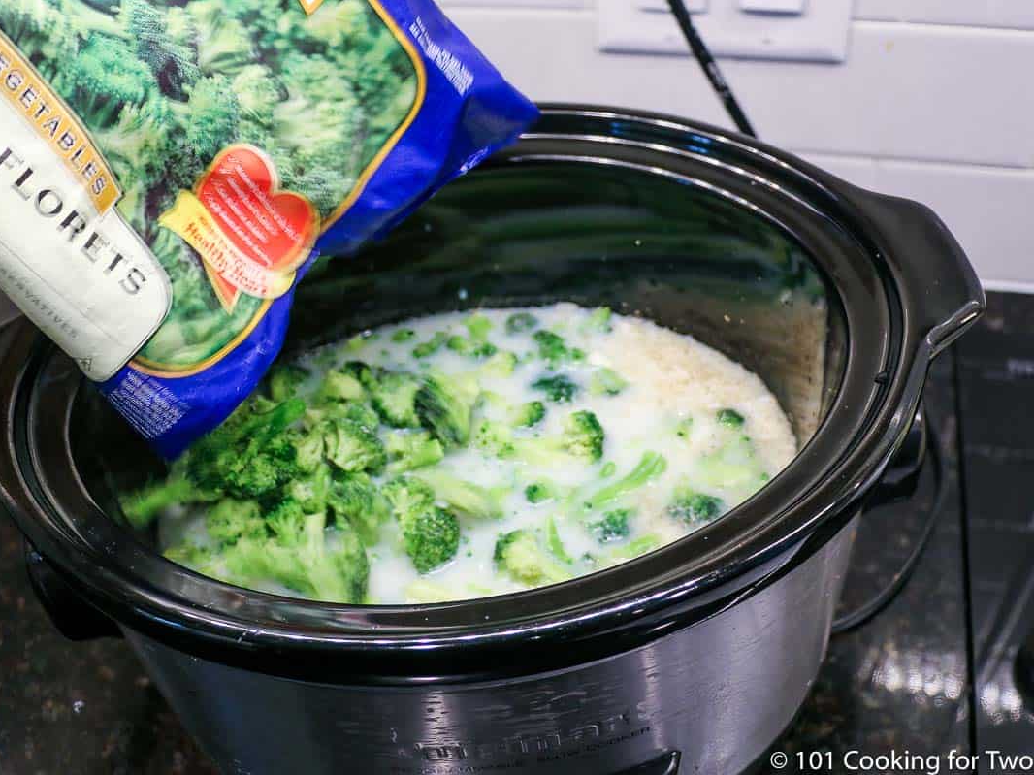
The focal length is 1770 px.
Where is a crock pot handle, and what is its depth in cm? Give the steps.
Pixel: (924, 267)
Opposite edges: (882, 193), (962, 332)
Size in the image = √((962 − 882)² + (332 − 193)²) = 160 px
Actual size ≈ 6.3 cm
Distance = focal length × actual size ÷ size in the image = 1770 × 6.3 ÷ 160 = 69.7 cm
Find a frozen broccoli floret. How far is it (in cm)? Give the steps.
Pixel: (305, 557)
Opposite edges: (225, 549), (370, 570)
Size in the image = √((370 − 225)² + (570 − 549)²) = 147 px
Actual size ≈ 6.1 cm
Distance = focal length × actual size ÷ size in the image = 1770 × 6.1 ÷ 147 = 73.4 cm
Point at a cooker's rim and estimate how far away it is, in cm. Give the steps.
Pixel: (564, 607)
Opposite edges: (110, 615), (983, 301)
Size in the image = √((983 − 110)² + (615 − 301)²) = 928 px
Actual size ≈ 32.1 cm
Distance = focal length × actual size ÷ size in the image = 1770 × 32.1 ÷ 928 = 61.2 cm
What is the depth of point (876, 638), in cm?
83.8
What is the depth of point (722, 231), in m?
0.821
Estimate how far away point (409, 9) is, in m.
0.712
